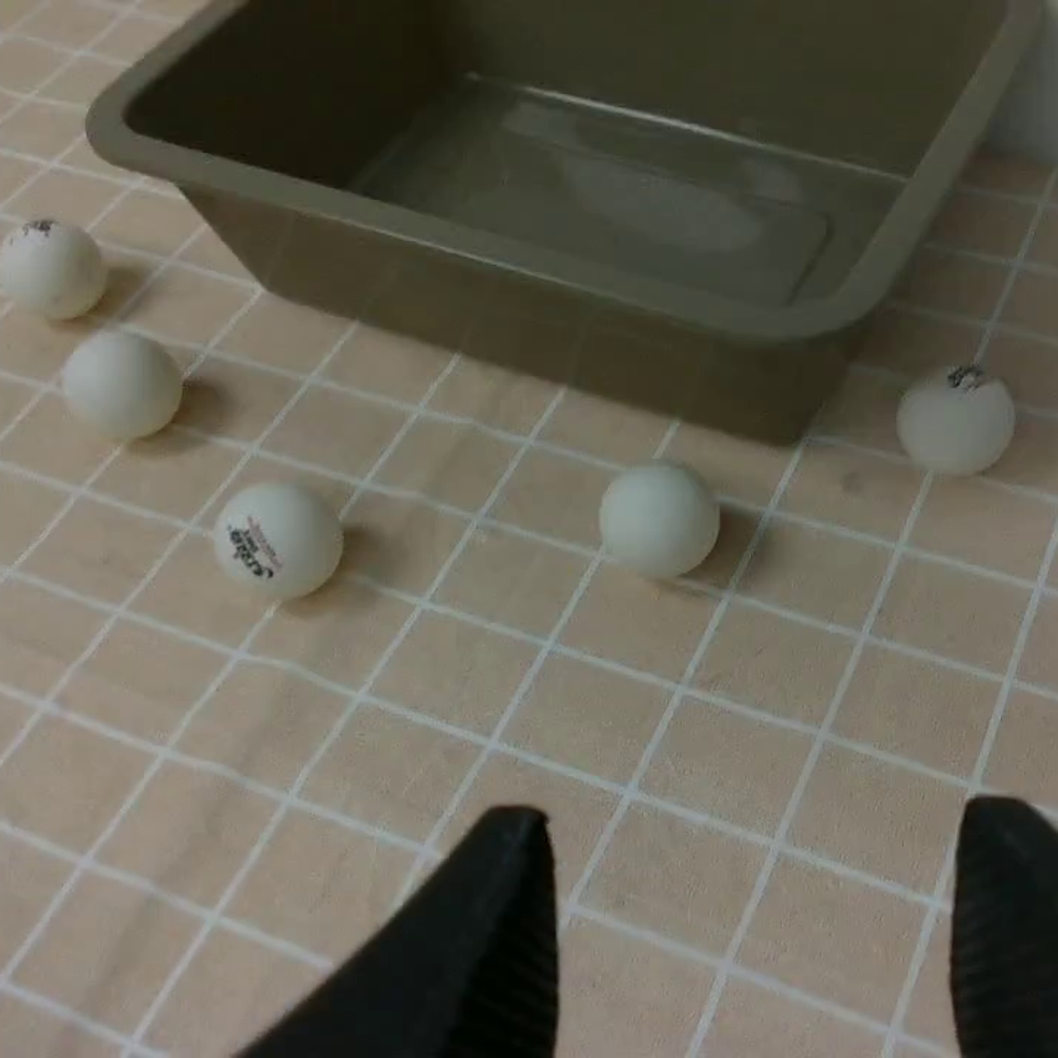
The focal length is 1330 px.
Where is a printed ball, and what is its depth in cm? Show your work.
Pixel: (955, 420)
Edge pixels: (897, 420), (1014, 420)
Size in pixels = 1014 − 897 = 117 px
True size ≈ 3.9 cm
Depth = focal length × true size / size in pixels = 1330 × 3.9 / 117 = 44.3 cm
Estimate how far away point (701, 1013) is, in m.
0.364
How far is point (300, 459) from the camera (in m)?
0.496
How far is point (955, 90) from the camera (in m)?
0.542
